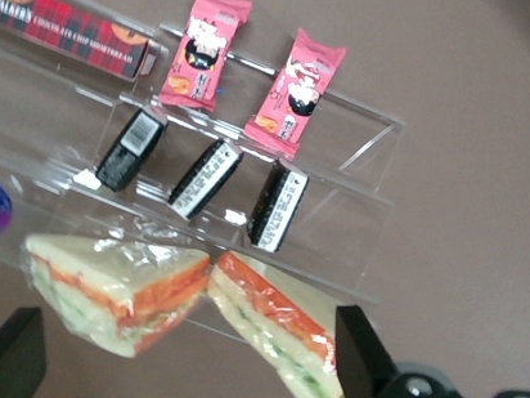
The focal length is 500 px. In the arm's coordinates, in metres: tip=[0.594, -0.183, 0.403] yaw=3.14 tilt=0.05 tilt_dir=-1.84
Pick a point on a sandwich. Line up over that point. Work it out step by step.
Sandwich: at (121, 294)
Going straight down, the gripper lands at: (212, 178)
Gap right in the picture ≈ -0.057 m
Gap up in the picture ≈ -0.056 m
Picture right, in the arm's axes = (cos(yaw), sin(yaw)) = (cos(3.14), sin(3.14)) = (-1.000, 0.002)
Picture up, in the arm's axes = (-sin(yaw), cos(yaw)) = (-0.002, -1.000)
Move = gap right × picture right + gap up × picture up = -0.057 × (-1.000, 0.002) + (-0.056) × (-0.002, -1.000) = (0.057, 0.056) m
Target = tip + move = (0.594, -0.183) + (0.057, 0.056) = (0.651, -0.127) m
Distance to move = √(0.057² + 0.056²) = 0.080 m
Lined up to begin with (within 0.02 m)? 0.080 ≥ 0.02, so no
